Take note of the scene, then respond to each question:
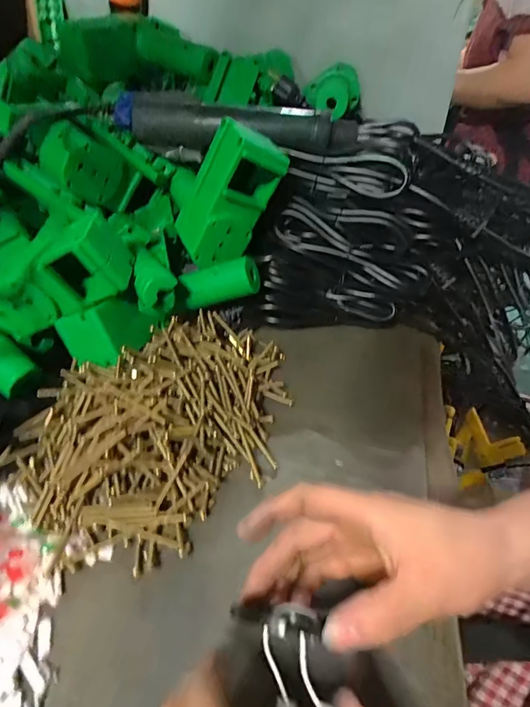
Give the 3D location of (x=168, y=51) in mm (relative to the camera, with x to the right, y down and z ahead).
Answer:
(-105, -327, 455)

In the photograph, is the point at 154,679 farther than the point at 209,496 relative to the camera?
No

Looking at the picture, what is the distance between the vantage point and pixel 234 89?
1.614 ft

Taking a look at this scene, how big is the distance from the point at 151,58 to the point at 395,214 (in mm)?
334

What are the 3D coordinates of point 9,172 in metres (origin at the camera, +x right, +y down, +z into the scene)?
(-0.236, -0.168, 0.388)

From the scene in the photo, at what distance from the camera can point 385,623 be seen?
185mm

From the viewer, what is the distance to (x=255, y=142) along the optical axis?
33.7cm

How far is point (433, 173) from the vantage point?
16.48 inches

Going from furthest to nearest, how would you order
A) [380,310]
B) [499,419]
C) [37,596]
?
[499,419], [380,310], [37,596]

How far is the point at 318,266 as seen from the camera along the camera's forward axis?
40.1 centimetres

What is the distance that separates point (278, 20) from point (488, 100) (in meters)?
0.45

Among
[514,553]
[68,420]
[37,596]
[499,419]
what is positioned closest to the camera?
[514,553]

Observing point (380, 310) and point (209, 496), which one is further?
point (380, 310)

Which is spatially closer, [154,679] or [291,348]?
[154,679]

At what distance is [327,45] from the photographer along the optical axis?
0.71 meters

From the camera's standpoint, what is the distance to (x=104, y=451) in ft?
0.97

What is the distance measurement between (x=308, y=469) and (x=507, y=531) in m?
0.14

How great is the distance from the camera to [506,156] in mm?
931

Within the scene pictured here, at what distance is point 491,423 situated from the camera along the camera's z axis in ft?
4.05

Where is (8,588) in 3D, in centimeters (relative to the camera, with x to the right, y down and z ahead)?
(-15.9, 14.6, 26.1)

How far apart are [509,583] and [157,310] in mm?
300

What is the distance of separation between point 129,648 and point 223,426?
14.8cm

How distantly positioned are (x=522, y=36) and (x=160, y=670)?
104.2cm
